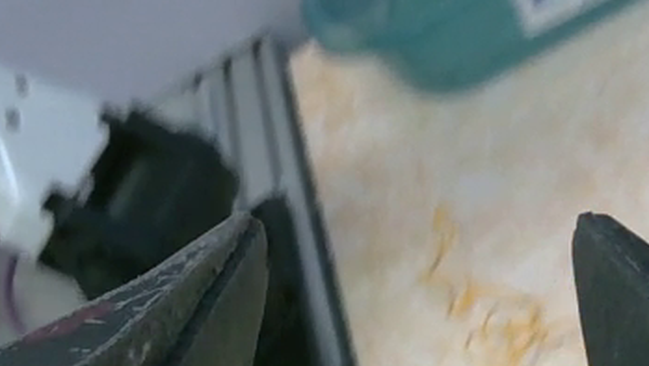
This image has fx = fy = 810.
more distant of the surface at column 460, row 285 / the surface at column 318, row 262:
The surface at column 318, row 262
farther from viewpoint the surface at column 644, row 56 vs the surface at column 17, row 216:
The surface at column 644, row 56
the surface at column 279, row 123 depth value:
60.1 cm
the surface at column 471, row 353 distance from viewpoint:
38.8 cm
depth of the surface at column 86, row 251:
36.7 cm
